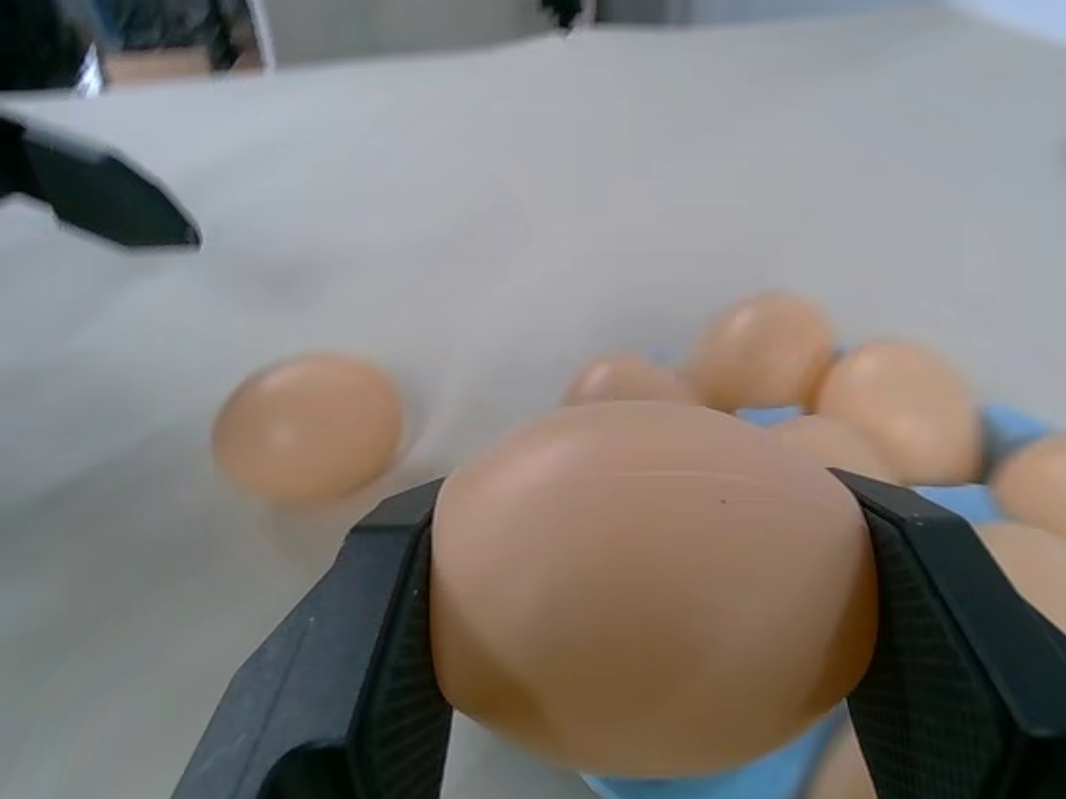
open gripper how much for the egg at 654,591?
45mm
